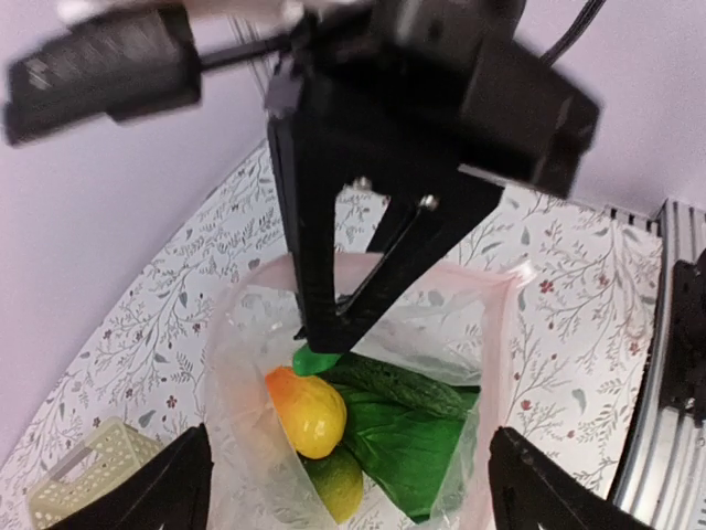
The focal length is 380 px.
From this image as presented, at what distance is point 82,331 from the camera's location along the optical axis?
20.10 inches

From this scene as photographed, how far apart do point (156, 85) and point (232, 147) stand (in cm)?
66.7

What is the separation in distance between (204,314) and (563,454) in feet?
1.522

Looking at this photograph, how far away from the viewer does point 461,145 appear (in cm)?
9.2

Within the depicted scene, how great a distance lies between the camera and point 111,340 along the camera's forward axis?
1.628ft

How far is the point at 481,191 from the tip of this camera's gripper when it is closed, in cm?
8.1

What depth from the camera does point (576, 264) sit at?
0.403 meters

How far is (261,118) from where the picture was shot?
72.0cm

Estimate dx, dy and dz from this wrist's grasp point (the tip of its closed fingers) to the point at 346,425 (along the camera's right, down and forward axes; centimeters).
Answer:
(-0.2, 6.4, 15.2)

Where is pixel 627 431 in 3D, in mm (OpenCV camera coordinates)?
(278, 171, 279)

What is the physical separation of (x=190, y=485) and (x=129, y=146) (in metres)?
0.570

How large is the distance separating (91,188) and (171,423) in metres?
0.359

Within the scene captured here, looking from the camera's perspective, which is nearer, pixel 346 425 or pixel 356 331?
pixel 356 331

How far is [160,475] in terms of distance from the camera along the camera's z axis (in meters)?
0.066

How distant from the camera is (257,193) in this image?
614 millimetres

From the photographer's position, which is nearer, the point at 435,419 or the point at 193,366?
the point at 435,419

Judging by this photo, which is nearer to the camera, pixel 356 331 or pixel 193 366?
pixel 356 331

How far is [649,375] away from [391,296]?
0.374 metres

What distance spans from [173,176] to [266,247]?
0.759ft

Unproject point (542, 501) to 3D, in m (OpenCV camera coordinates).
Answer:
(0.041, 0.052, 0.062)

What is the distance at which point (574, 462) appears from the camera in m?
0.280

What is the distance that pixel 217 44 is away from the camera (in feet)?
1.864

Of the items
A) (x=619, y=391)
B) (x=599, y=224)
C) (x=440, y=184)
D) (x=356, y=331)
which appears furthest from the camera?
(x=599, y=224)

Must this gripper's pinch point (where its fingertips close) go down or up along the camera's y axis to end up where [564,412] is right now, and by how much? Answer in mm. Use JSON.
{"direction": "down", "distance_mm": 99}

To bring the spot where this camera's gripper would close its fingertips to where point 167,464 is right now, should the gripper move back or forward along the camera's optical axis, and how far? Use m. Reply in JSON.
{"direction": "back", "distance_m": 0.023}

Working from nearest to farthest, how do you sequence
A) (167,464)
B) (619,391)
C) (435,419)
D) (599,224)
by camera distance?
(167,464), (435,419), (619,391), (599,224)

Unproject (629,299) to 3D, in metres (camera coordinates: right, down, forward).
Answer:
(0.330, 0.047, 0.358)
